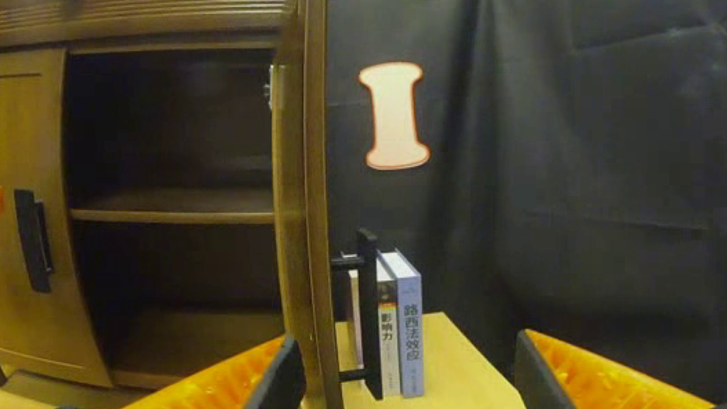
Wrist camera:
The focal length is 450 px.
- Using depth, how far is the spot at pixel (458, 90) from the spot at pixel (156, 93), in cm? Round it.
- 77 centimeters
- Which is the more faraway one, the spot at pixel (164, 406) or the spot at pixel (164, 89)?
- The spot at pixel (164, 89)
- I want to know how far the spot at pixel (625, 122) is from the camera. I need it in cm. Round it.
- 65 centimeters
